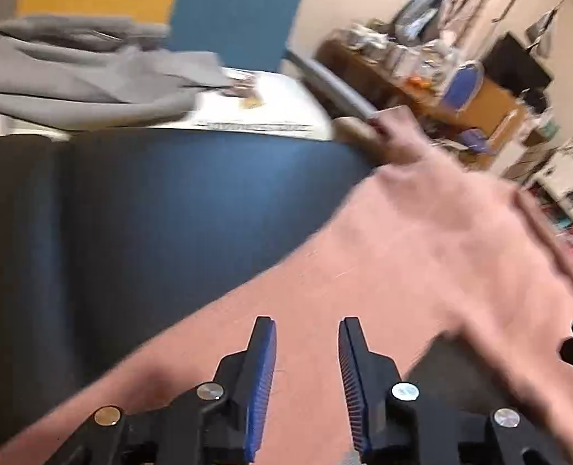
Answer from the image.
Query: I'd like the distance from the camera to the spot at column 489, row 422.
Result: 5.9 centimeters
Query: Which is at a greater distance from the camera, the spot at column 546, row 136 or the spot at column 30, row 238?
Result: the spot at column 546, row 136
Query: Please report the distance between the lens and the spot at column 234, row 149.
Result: 39.1 centimeters
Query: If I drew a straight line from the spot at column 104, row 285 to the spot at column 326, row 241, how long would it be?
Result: 20.0 centimeters
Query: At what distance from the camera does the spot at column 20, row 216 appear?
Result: 21.2 centimeters
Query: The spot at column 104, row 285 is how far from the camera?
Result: 20.8 centimeters
